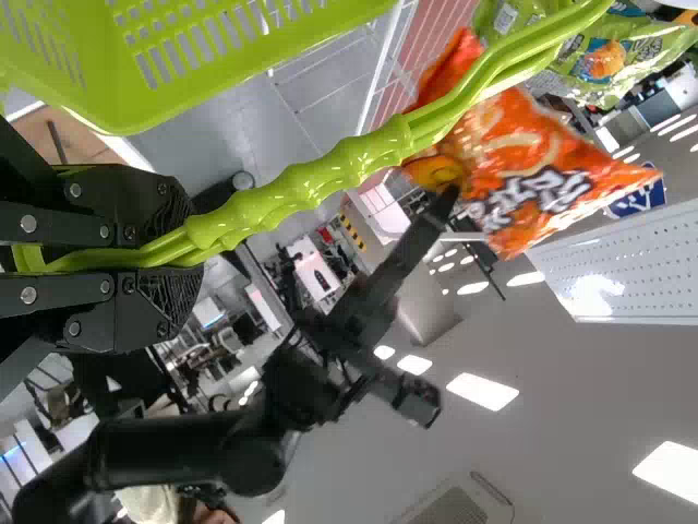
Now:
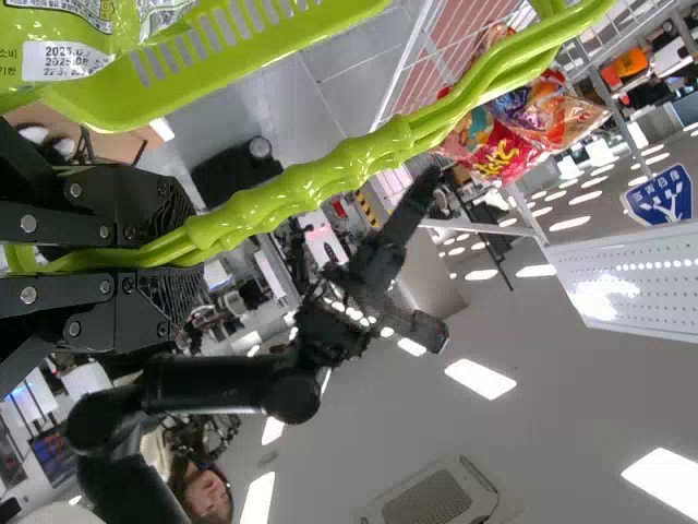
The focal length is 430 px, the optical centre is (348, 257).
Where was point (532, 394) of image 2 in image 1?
[535, 401]
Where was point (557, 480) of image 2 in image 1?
[570, 485]
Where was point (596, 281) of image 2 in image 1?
[579, 275]
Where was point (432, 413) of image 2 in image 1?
[438, 430]
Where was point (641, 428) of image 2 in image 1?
[646, 423]
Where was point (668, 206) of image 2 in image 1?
[642, 203]
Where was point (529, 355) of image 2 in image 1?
[528, 362]
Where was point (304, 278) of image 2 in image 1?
[297, 307]
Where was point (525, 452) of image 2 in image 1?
[534, 460]
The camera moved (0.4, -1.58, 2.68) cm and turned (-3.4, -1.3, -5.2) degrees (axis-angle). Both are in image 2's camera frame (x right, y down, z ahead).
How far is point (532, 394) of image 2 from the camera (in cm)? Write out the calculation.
In image 1: (535, 401)
Lens distortion: small
Without the rotation = (535, 401) rotated by (3.4, 1.3, 5.2) degrees = (530, 391)
Disparity in y = 391 - 394 = -3 px, too small to triangulate
Depth by eye: about 330.5 cm
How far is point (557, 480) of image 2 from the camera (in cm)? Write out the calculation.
In image 1: (570, 485)
Lens distortion: small
Without the rotation = (570, 485) rotated by (3.4, 1.3, 5.2) degrees = (555, 475)
Disparity in y = 475 - 480 = -5 px, too small to triangulate
Depth by eye: about 239.7 cm
